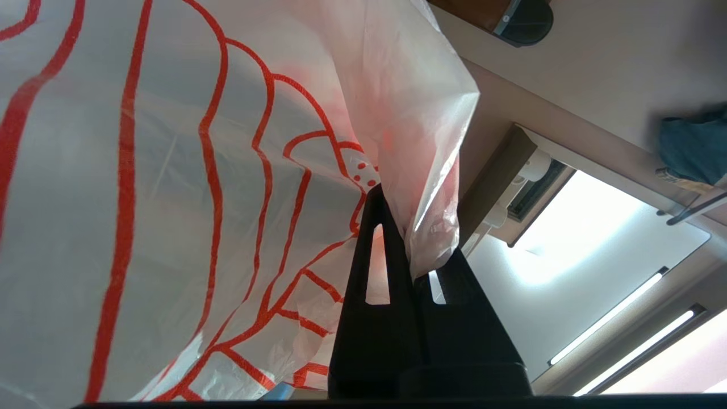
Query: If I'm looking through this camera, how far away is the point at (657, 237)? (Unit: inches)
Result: About 40.4 inches.
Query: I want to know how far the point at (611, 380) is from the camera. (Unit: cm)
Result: About 114.8 centimetres.
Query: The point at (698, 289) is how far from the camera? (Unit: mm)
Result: About 994 millimetres.
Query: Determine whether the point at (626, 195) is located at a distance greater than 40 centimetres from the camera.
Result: Yes.
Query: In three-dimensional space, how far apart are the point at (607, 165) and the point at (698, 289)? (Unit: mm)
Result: About 430 millimetres.
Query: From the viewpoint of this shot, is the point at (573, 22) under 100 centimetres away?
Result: Yes.
